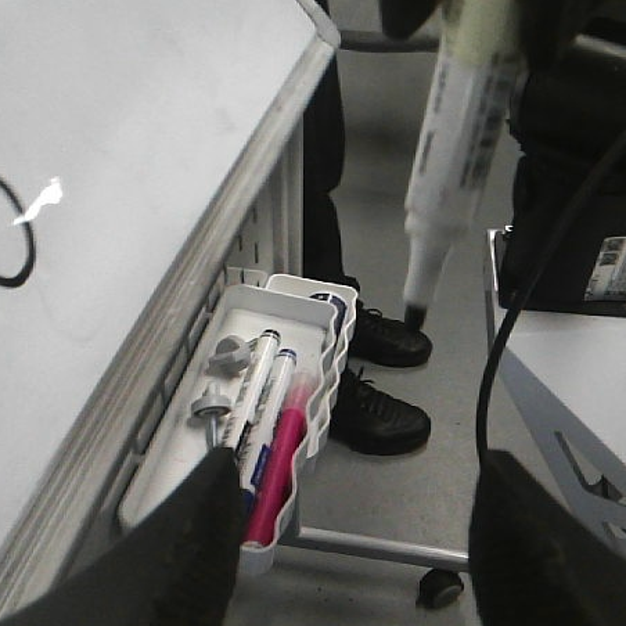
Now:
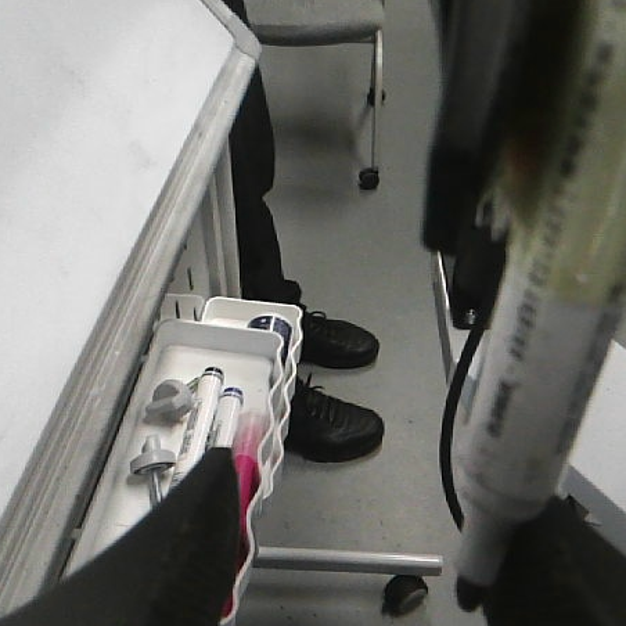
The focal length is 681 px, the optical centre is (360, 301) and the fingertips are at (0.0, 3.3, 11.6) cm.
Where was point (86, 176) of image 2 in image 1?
[178, 132]
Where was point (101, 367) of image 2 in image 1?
[178, 293]
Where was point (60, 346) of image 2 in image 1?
[146, 270]
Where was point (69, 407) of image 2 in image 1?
[150, 320]
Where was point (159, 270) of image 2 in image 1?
[233, 219]
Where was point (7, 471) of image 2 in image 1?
[95, 363]
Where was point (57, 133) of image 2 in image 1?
[157, 92]
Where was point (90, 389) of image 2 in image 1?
[168, 309]
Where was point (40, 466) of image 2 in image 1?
[123, 364]
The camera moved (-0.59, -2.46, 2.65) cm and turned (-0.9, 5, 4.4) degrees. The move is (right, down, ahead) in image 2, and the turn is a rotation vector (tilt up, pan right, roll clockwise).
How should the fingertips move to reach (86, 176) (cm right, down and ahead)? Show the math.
Same point in image 1: (178, 132)
Lens distortion: small
Without the rotation = (178, 132) rotated by (0.9, -5, -4.4) degrees = (98, 133)
Parallax in y = 133 - 176 = -43 px
Pixels from centre = 133 - 301 = -168 px
Depth = (focal length × move down - pixels from centre × move ahead) / parallax = (681 × (-2.46) - (-168) × 2.65) / (-43) = (-1675.26 - (-445.2)) / (-43) = -1230.06 / (-43) = 28.6 cm
Right of the camera = (x - centre x) × depth / focal length = (86 - 360) × 28.6 / 681 = -11.5 cm
Down from the camera = (y - centre y) × depth / focal length = (176 - 301) × 28.6 / 681 = -5.2 cm
From the fingertips = (right, down, depth) - fingertips = (-11.5, -5.2, 28.6) - (0.0, 3.3, 11.6) = (-11.5, -8.5, 17.0) cm
Is that point where the fingertips would close? no
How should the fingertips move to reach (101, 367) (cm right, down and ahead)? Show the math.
Same point in image 1: (178, 293)
Lens distortion: small
Without the rotation = (178, 293) rotated by (0.9, -5, -4.4) degrees = (112, 299)
Parallax in y = 299 - 367 = -68 px
Pixels from centre = 299 - 301 = -2 px
Depth = (focal length × move down - pixels from centre × move ahead) / parallax = (681 × (-2.46) - (-2) × 2.65) / (-68) = (-1675.26 - (-5.3)) / (-68) = -1669.96 / (-68) = 24.6 cm
Right of the camera = (x - centre x) × depth / focal length = (101 - 360) × 24.6 / 681 = -9.4 cm
Down from the camera = (y - centre y) × depth / focal length = (367 - 301) × 24.6 / 681 = 2.4 cm
From the fingertips = (right, down, depth) - fingertips = (-9.4, 2.4, 24.6) - (0.0, 3.3, 11.6) = (-9.4, -0.9, 13.0) cm
Is that point where the fingertips would close? no
